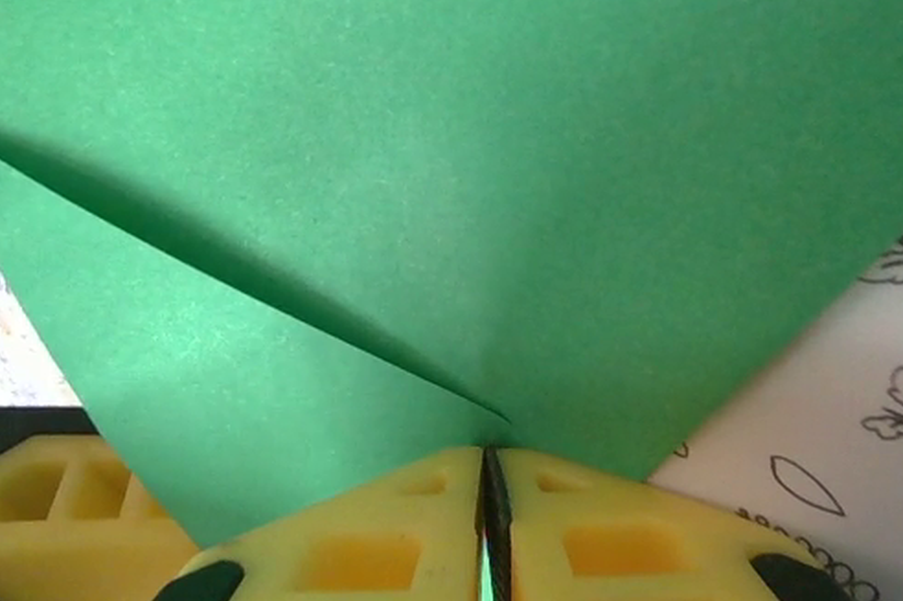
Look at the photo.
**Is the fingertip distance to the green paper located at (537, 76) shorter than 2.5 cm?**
No.

